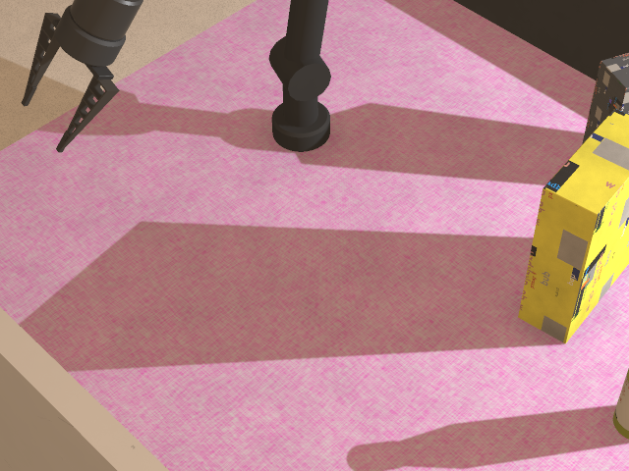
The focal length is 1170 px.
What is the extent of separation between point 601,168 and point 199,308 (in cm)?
51.5

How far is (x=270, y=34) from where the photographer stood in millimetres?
1809

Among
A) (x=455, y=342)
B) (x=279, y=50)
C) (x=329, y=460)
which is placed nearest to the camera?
(x=329, y=460)

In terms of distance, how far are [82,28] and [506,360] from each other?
631 millimetres

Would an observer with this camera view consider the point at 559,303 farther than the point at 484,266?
No

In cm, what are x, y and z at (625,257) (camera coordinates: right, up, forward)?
(38.7, -2.8, 145.6)

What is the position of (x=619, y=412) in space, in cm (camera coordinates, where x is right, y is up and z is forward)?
(34.1, -19.8, 130.7)

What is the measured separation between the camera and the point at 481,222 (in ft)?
5.06

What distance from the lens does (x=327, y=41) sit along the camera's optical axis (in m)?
1.80

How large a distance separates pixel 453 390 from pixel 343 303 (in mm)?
181

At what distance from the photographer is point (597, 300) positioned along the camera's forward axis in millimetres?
1438

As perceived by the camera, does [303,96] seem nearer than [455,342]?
No

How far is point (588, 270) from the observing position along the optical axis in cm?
132.1

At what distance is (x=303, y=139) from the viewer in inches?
63.46

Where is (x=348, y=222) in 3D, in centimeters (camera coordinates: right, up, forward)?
(4.5, 1.8, 154.4)

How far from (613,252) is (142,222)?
605mm

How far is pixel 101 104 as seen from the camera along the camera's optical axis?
1388mm

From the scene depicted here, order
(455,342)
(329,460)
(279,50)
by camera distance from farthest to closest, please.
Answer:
(279,50), (455,342), (329,460)

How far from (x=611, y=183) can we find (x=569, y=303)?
164 mm

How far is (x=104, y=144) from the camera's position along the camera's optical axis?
1.65 metres

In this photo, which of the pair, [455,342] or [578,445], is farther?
[455,342]

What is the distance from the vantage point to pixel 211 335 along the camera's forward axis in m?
1.42

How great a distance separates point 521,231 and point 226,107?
1.536ft
